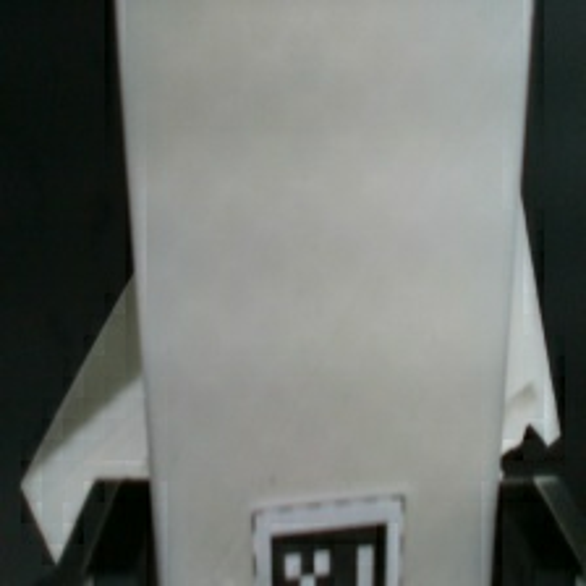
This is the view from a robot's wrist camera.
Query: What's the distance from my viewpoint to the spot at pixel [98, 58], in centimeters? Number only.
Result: 20.4
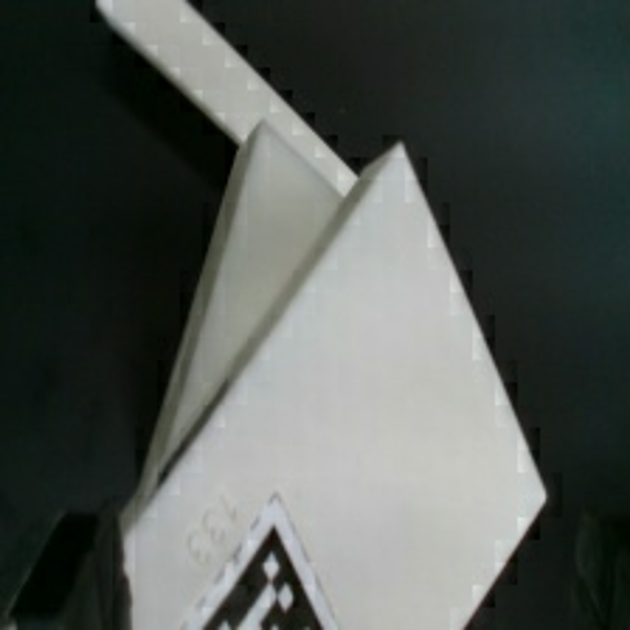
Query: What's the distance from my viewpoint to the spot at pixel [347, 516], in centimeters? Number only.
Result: 9.6
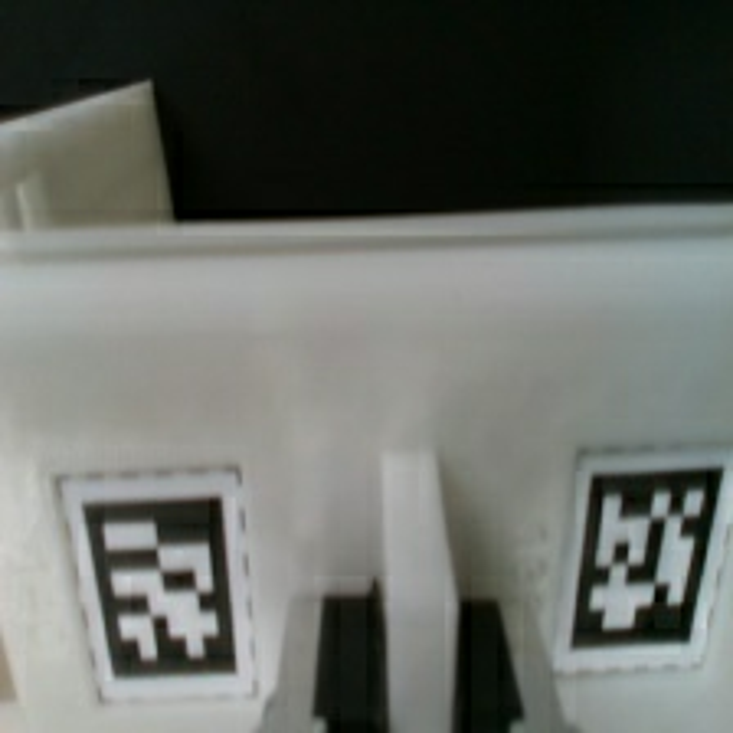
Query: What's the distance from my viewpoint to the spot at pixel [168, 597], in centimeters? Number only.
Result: 11.4
